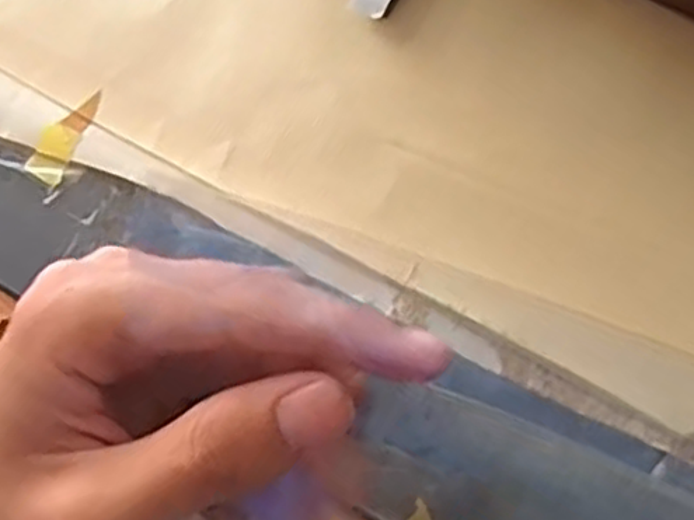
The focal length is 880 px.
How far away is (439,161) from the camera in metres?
0.277

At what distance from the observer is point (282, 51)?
0.291 metres

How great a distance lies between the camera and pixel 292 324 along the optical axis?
176mm

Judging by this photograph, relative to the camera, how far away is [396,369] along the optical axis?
0.176m

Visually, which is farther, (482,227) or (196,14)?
(196,14)

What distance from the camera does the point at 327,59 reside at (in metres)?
0.290

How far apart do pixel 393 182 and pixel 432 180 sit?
12 mm

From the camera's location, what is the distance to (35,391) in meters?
0.184

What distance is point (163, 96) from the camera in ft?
0.938

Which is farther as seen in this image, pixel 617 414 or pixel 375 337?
pixel 617 414

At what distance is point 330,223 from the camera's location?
0.895ft

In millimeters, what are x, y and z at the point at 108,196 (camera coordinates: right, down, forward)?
(-75, -20, 276)

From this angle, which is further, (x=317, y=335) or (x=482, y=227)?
(x=482, y=227)

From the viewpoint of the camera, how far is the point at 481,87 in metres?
0.285

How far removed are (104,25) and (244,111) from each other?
5.8cm

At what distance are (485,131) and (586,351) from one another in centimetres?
7.4

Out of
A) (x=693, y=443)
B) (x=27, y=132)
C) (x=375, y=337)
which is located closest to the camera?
(x=375, y=337)

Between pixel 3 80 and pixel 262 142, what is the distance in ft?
0.292

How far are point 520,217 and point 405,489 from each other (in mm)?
87

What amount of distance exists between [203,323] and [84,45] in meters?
0.152

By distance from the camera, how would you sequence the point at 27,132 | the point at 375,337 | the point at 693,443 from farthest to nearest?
the point at 27,132
the point at 693,443
the point at 375,337

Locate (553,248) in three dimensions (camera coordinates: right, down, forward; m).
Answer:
(0.061, -0.003, 0.266)

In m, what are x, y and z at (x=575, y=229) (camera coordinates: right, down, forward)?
(0.068, -0.009, 0.268)
